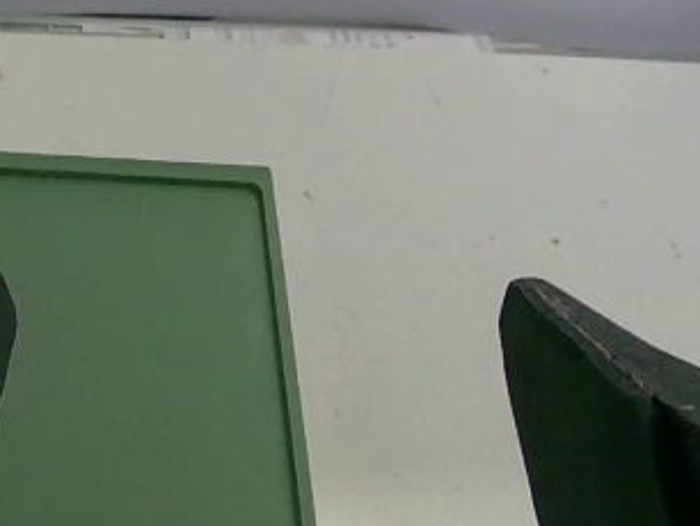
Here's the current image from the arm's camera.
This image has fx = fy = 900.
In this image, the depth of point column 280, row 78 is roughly 75.6 centimeters.
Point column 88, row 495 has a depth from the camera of 30.8 centimeters.
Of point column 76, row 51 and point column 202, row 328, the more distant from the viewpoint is point column 76, row 51.
